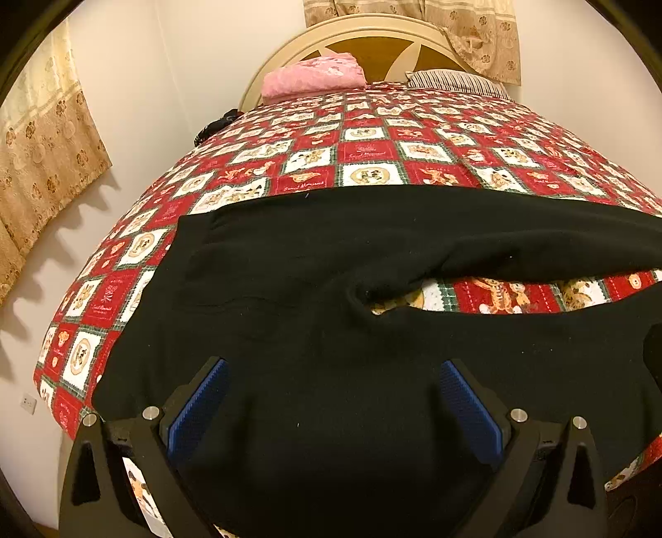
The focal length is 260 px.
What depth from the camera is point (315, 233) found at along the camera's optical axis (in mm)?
236

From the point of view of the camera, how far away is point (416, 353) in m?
0.146

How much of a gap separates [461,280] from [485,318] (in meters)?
0.039

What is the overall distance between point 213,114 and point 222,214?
1.862 meters

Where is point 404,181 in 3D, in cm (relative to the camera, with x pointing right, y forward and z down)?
(8.8, 28.9, -12.9)

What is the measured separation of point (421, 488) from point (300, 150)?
0.486m

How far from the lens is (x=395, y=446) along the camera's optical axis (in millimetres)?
111

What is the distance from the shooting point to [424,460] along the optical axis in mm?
102

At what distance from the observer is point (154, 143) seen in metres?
1.196

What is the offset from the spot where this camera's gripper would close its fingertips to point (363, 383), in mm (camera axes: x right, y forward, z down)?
(17, 9, 22)

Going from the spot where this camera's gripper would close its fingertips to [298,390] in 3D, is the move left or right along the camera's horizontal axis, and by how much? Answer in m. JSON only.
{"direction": "left", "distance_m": 0.021}

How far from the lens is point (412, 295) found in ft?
0.587

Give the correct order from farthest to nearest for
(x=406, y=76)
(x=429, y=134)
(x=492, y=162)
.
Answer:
(x=406, y=76)
(x=429, y=134)
(x=492, y=162)

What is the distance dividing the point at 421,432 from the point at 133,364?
0.230 m

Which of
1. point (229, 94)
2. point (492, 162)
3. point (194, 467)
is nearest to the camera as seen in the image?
point (194, 467)

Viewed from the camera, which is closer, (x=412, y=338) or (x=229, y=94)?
(x=412, y=338)

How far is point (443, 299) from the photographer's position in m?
0.171

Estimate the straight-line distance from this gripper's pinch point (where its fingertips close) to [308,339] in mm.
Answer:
37

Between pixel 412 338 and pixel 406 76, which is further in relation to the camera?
pixel 406 76

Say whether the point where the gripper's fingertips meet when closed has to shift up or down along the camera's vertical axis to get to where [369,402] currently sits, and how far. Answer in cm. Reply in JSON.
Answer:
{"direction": "down", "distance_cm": 3.0}

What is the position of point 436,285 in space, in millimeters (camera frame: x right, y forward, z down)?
(77, 181, 0)

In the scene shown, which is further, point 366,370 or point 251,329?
point 251,329

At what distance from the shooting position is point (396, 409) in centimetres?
12.5

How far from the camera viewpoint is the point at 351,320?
164 millimetres

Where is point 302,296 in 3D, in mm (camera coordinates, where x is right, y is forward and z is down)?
(-24, 188, 8)

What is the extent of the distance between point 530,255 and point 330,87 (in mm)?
1329

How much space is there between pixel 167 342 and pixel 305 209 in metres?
0.191
